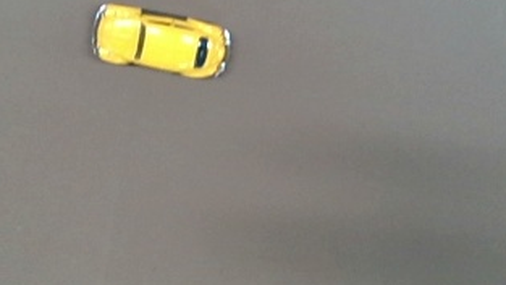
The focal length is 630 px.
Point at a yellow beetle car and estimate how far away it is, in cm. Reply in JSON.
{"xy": [131, 34], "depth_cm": 49.9}
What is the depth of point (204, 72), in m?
0.52
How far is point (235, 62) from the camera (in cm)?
53.5
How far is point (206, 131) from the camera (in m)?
0.55
